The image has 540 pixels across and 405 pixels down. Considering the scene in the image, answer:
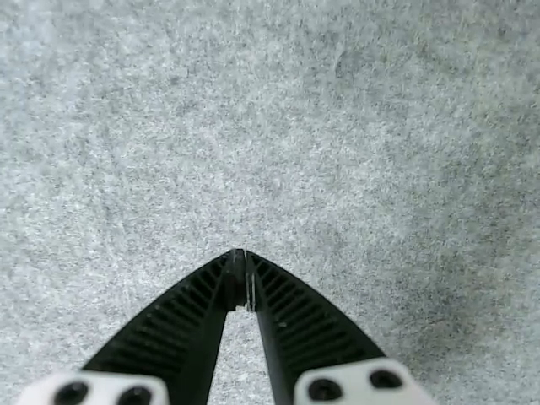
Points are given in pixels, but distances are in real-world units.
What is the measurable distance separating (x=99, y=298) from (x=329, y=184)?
0.16m

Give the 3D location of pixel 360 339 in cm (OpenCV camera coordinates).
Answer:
(2.3, 3.2, 8.7)

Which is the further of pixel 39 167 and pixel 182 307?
pixel 39 167

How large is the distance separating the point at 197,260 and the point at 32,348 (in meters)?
0.13

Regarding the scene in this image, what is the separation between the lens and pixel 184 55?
184 mm

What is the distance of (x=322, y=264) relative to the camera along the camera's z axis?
226 mm

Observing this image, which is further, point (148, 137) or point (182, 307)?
point (148, 137)

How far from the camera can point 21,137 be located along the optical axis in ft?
0.66

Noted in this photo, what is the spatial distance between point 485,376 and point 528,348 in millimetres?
33

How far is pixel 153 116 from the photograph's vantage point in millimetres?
195

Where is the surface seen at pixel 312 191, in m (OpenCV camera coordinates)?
(0.029, -0.003, 0.209)

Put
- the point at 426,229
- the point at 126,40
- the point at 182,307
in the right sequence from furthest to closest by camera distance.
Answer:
1. the point at 426,229
2. the point at 126,40
3. the point at 182,307

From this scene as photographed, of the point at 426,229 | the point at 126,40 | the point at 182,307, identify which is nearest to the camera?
the point at 182,307

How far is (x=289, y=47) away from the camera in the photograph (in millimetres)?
182

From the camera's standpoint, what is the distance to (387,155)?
0.20 m

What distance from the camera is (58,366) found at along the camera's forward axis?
0.855 feet

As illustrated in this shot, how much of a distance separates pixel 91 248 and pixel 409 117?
190 mm

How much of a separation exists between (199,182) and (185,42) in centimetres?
7.0

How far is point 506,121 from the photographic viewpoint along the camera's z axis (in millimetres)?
193

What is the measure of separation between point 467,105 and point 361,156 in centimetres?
5.6

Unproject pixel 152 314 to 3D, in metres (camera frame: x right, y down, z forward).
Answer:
(-0.027, 0.029, 0.097)

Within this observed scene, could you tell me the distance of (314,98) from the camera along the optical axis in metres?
0.19
